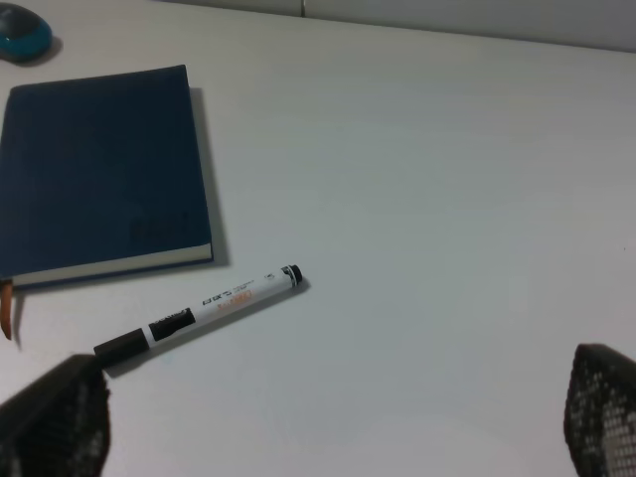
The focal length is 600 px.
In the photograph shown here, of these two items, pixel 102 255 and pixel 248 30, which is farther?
pixel 248 30

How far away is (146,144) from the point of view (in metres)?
0.498

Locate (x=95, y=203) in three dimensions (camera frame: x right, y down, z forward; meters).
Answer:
(-0.169, -0.027, 0.459)

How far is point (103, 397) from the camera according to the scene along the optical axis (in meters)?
0.123

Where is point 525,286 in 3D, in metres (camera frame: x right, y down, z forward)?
(0.149, 0.035, 0.444)

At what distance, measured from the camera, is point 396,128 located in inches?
21.37

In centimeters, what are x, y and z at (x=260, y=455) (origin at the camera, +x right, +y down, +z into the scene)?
(-3.5, 12.9, 36.3)

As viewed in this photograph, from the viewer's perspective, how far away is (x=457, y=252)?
0.461 metres

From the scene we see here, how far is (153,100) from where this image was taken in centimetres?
53.0

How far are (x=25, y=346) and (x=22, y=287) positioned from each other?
0.046 meters

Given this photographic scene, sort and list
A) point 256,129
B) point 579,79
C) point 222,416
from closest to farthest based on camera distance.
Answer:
1. point 222,416
2. point 256,129
3. point 579,79

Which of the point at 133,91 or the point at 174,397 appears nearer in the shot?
the point at 174,397

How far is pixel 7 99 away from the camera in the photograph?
1.732 ft

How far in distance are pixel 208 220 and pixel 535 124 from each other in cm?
31.0

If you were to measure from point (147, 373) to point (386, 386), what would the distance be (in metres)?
0.154

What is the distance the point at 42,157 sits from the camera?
0.487m

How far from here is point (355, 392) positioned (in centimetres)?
38.9

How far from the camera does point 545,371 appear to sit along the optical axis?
403mm

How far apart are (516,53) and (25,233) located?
484mm

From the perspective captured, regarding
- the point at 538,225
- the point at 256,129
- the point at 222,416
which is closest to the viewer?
the point at 222,416

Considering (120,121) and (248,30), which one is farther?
(248,30)

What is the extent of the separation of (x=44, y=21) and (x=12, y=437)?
57.8cm

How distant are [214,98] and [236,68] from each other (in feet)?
0.160
